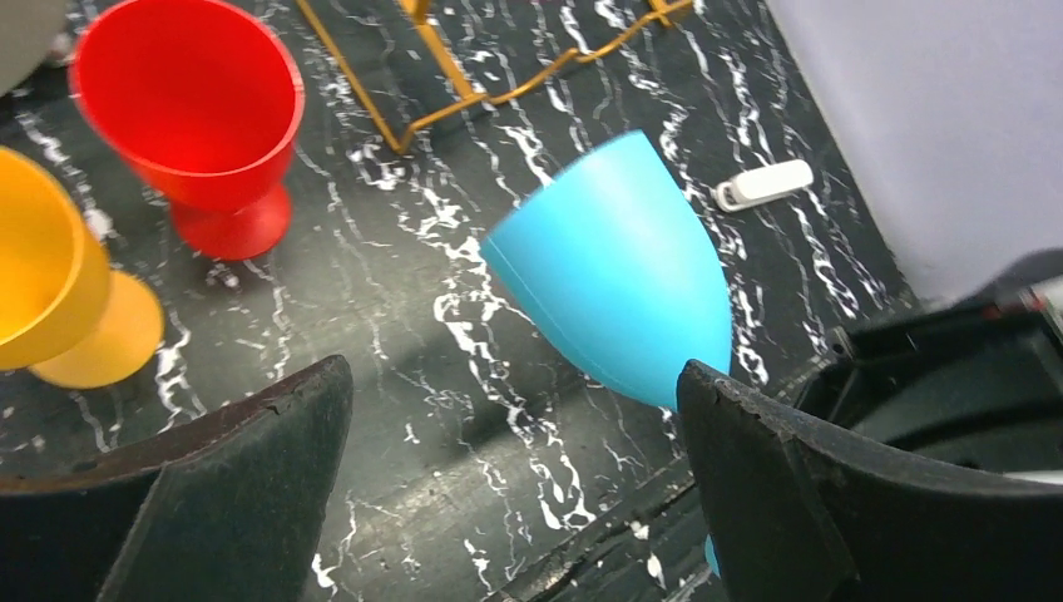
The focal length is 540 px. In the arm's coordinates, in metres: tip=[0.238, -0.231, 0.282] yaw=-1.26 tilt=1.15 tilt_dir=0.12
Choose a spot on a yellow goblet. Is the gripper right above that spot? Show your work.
Yellow goblet: pixel (79, 310)
Where the gripper would land: (372, 410)
Offset right in the picture ≈ -0.138 m
Offset up in the picture ≈ 0.031 m
Picture right, in the arm's axes = (cos(yaw), sin(yaw)) = (cos(-1.26), sin(-1.26)) = (0.306, -0.952)
Picture up, in the arm's axes = (-sin(yaw), cos(yaw)) = (0.952, 0.306)
Move = offset right × picture right + offset up × picture up = -0.138 × (0.306, -0.952) + 0.031 × (0.952, 0.306) = (-0.013, 0.141) m
New position = tip + move = (0.238, -0.231) + (-0.013, 0.141) = (0.225, -0.090) m
Length of the move = √((-0.013)² + 0.141²) = 0.142 m
Lined up (within 0.02 m)? 0.142 ≥ 0.02, so no
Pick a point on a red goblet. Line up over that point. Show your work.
Red goblet: pixel (186, 82)
Where the gripper would land: (372, 410)
Offset right in the picture ≈ -0.118 m
Offset up in the picture ≈ 0.155 m
Picture right, in the arm's axes = (cos(yaw), sin(yaw)) = (cos(-1.26), sin(-1.26)) = (0.306, -0.952)
Picture up, in the arm's axes = (-sin(yaw), cos(yaw)) = (0.952, 0.306)
Move = offset right × picture right + offset up × picture up = -0.118 × (0.306, -0.952) + 0.155 × (0.952, 0.306) = (0.111, 0.160) m
New position = tip + move = (0.238, -0.231) + (0.111, 0.160) = (0.349, -0.071) m
Length of the move = √(0.111² + 0.160²) = 0.195 m
Lined up to begin with (within 0.02 m)? 0.195 ≥ 0.02, so no
